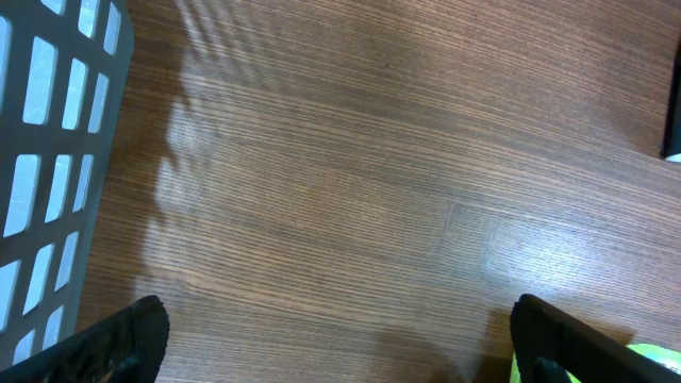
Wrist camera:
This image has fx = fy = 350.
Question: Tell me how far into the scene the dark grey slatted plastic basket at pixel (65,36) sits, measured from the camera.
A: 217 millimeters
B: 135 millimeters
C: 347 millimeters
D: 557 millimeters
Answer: B

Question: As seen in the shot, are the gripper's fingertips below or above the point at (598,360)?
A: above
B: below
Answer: A

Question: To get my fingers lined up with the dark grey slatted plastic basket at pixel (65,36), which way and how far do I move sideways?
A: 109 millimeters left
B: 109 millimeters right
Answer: A

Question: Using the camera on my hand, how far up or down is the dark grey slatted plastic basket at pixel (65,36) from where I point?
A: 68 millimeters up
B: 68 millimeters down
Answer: A

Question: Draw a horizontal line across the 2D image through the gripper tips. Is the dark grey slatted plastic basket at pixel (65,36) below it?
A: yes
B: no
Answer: B

